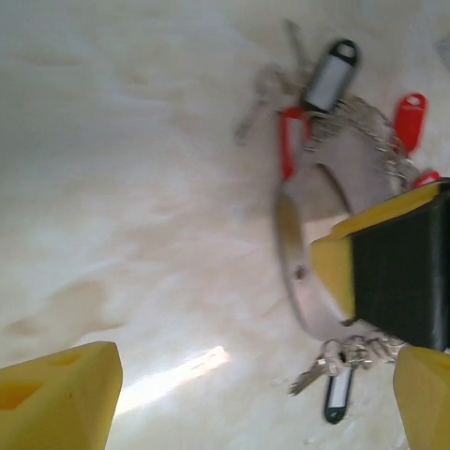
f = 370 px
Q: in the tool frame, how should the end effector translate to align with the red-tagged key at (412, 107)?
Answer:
117 mm right and 32 mm up.
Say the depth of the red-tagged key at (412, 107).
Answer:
278 mm from the camera.
